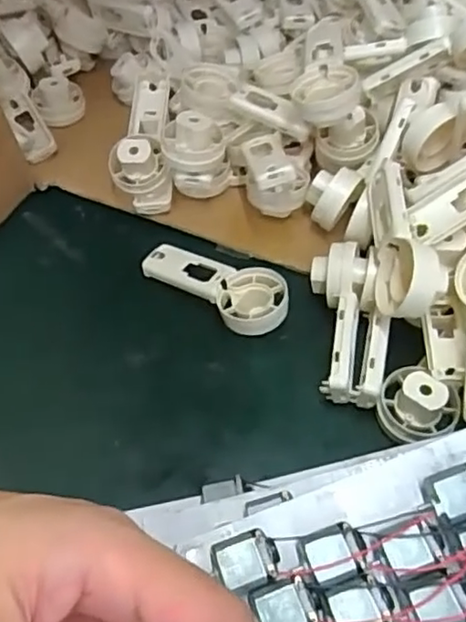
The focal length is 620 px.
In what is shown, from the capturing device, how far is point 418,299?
0.302 m

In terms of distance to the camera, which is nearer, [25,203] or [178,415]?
[178,415]

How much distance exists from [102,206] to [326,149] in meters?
0.156

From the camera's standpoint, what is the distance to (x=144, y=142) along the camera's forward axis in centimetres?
38.5

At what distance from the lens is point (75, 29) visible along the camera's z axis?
0.461 meters

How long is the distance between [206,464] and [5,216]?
0.739ft

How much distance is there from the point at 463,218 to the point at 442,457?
0.417 ft

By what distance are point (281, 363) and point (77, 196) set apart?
0.189m

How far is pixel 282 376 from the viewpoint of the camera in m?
0.340

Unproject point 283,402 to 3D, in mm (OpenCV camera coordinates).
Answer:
(26, 48, 328)

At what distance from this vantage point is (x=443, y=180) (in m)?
0.338

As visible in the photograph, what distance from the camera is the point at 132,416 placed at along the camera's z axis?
32.7 centimetres

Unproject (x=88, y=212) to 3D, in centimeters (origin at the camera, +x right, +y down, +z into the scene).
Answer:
(-10.0, -6.8, 41.9)

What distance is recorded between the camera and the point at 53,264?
0.392m

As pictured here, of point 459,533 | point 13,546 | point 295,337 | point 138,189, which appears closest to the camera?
point 13,546

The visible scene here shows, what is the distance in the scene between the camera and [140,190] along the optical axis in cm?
39.3

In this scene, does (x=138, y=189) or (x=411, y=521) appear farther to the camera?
(x=138, y=189)

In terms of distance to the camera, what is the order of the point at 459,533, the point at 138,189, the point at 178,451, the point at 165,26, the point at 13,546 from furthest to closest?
1. the point at 165,26
2. the point at 138,189
3. the point at 178,451
4. the point at 459,533
5. the point at 13,546

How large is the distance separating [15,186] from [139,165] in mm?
91

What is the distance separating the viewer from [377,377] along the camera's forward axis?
318mm

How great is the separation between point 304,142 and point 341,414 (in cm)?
18.8

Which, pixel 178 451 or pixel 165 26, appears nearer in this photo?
pixel 178 451

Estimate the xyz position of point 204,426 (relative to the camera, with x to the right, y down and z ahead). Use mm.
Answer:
(-15, 59, 321)
